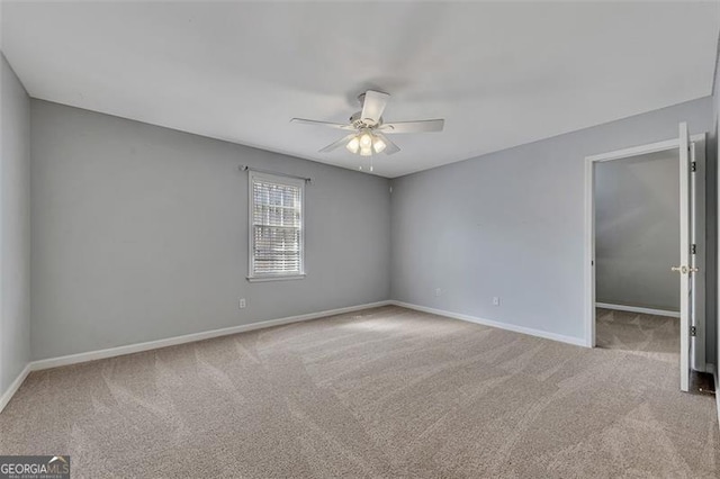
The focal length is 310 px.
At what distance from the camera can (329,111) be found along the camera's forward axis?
10.5 ft

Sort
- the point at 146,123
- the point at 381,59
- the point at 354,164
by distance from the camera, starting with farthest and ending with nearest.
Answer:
1. the point at 354,164
2. the point at 146,123
3. the point at 381,59

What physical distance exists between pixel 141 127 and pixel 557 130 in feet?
15.8

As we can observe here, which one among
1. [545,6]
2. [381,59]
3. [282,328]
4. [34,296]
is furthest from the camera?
[282,328]

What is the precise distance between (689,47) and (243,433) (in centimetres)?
397

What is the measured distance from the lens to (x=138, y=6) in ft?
5.97

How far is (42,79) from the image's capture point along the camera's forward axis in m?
2.61

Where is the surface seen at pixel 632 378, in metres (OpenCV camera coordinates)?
(2.43, 1.24, 2.80)

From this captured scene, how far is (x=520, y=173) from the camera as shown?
4.31 m

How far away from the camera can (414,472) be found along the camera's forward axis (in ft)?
5.42

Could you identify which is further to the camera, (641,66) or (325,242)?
(325,242)

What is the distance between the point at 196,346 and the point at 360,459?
8.75 ft

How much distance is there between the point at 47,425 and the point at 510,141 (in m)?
5.16

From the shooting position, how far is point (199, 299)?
12.8 feet

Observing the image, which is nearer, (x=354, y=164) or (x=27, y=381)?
(x=27, y=381)

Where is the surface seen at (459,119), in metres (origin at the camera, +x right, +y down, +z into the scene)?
(1.08, -1.29, 3.40)

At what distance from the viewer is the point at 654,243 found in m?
5.43

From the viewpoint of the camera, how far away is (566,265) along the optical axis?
386 cm

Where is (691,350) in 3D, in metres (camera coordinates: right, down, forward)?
(3.10, 1.04, 2.95)

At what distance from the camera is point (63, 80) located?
2.63 metres

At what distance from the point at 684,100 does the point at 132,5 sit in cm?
455

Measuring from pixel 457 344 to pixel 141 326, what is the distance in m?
3.60

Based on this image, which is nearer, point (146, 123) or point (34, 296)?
point (34, 296)
